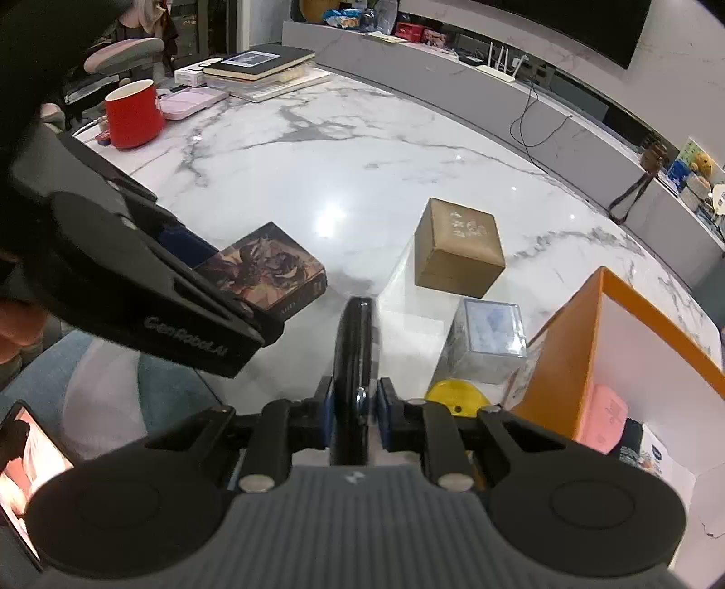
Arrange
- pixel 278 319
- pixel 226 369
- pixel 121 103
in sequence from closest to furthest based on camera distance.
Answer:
pixel 226 369
pixel 278 319
pixel 121 103

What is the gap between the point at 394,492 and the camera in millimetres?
52

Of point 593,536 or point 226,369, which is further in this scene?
point 226,369

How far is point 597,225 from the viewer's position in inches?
16.86

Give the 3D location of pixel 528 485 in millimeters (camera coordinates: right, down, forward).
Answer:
(32, 34, 52)

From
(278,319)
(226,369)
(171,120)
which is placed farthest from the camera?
(171,120)

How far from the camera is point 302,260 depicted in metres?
0.19

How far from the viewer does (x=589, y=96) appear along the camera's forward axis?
3.990 ft

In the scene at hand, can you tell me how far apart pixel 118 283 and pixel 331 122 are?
1.644ft

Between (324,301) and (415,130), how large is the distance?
0.38m

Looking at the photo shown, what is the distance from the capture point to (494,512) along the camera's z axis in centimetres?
4.7

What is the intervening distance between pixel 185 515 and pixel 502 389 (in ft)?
0.83

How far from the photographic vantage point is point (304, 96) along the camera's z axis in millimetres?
546

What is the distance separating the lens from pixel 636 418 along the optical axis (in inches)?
8.67

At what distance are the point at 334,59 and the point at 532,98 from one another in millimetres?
1337

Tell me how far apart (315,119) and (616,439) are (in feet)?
1.84

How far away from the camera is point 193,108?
462 mm

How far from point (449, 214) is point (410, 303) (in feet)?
0.24

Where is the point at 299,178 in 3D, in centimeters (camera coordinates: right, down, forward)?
(-6.7, -14.8, 37.8)

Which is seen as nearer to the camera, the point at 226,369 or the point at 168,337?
the point at 168,337

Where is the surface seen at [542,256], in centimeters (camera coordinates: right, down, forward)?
(21.7, -5.7, 35.4)

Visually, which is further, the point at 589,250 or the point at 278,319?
the point at 589,250

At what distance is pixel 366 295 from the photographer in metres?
0.29
